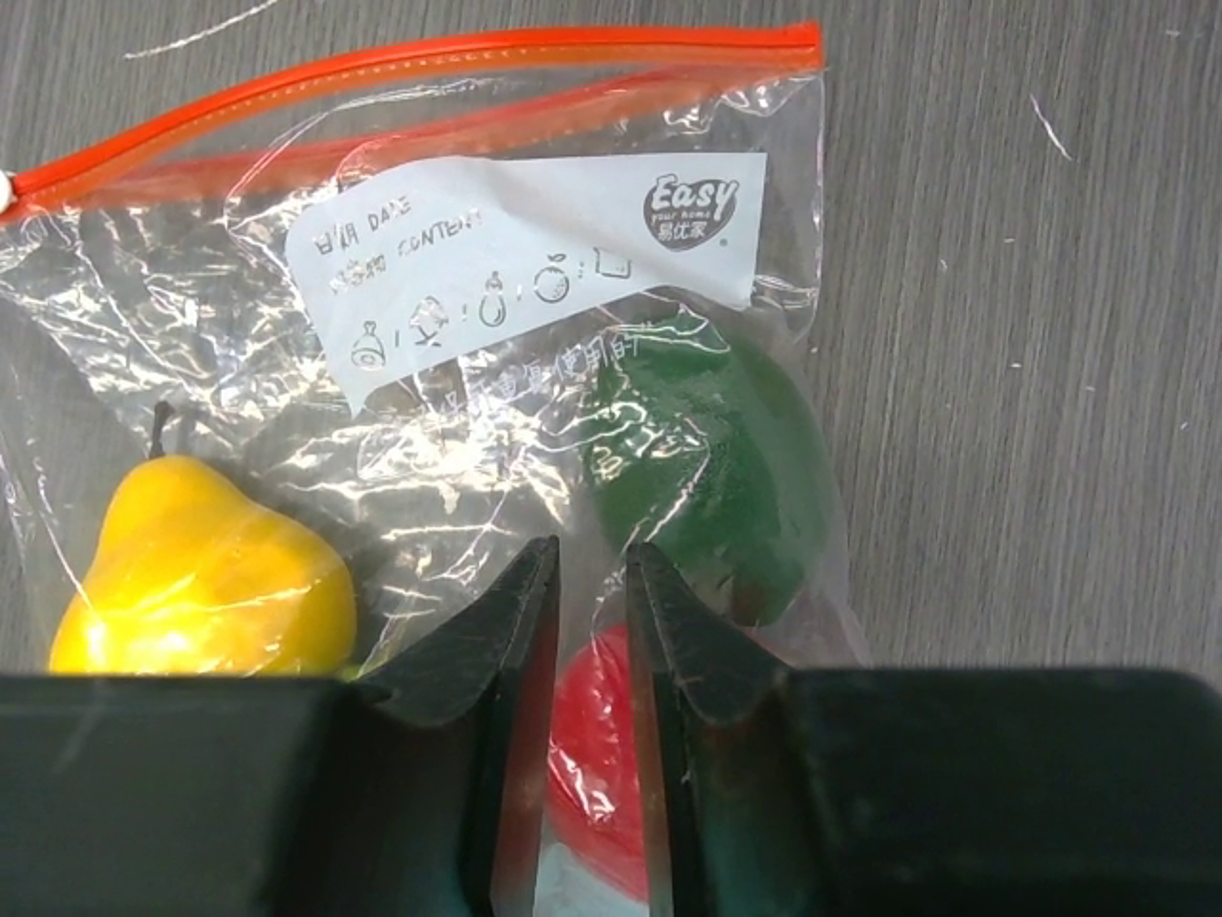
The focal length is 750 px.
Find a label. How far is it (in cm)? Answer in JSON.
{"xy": [451, 256], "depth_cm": 19.3}
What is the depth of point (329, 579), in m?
0.21
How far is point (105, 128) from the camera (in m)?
0.24
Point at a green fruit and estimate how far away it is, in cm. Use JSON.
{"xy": [707, 459], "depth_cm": 19.0}
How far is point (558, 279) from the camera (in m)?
0.19
